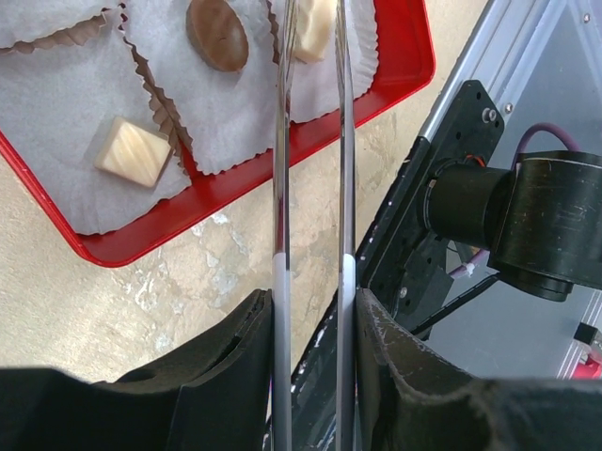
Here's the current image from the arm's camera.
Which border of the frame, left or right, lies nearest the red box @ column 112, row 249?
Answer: Left.
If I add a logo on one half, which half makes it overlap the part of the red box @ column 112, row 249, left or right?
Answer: Left.
